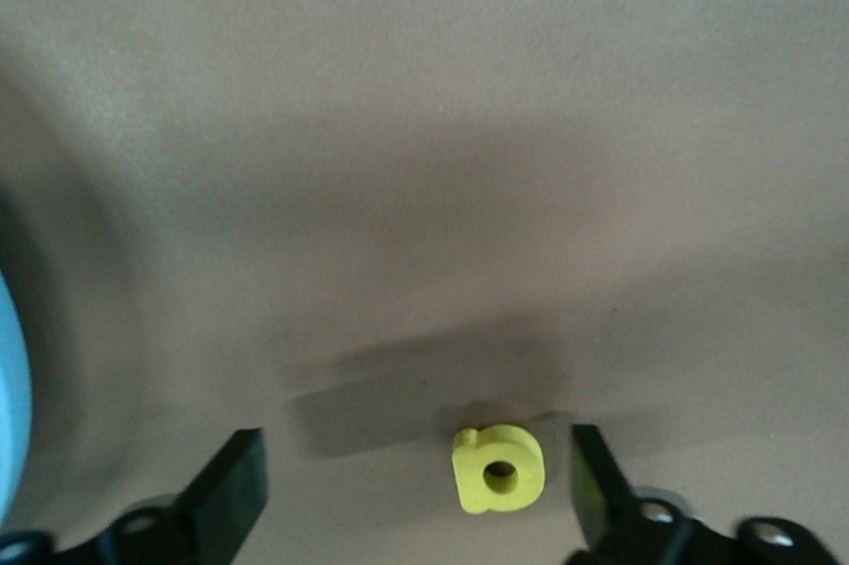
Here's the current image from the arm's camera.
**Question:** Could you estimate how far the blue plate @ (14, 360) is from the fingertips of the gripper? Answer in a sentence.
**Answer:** The separation between the fingertips and the blue plate measures 4.1 in.

